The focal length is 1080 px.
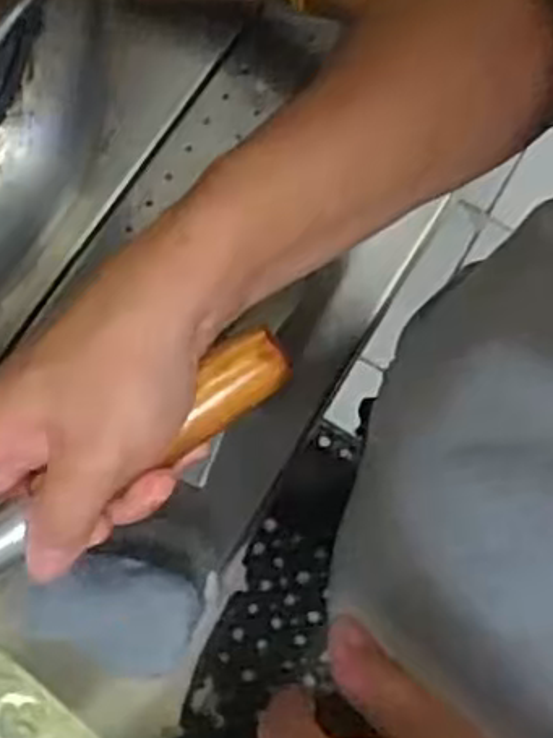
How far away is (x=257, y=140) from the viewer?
0.412m

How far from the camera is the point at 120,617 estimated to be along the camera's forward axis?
0.532m

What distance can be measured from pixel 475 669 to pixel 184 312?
0.586 ft

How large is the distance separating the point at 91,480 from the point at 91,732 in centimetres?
26.4

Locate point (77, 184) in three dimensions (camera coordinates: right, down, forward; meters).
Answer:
(-0.135, -0.125, 0.717)

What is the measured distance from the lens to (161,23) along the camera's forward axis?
30.30 inches

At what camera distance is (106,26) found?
0.757m

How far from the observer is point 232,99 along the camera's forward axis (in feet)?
2.490

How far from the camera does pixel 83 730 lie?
585 mm

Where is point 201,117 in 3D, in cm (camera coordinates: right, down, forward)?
(-5.3, -17.7, 75.3)

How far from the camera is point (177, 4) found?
760 millimetres

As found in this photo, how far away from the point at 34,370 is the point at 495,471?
0.541 ft

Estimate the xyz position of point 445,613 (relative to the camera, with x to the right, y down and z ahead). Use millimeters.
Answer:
(65, 96, 449)

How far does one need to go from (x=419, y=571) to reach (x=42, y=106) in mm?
385

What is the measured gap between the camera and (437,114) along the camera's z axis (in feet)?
1.399

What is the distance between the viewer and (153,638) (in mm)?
544
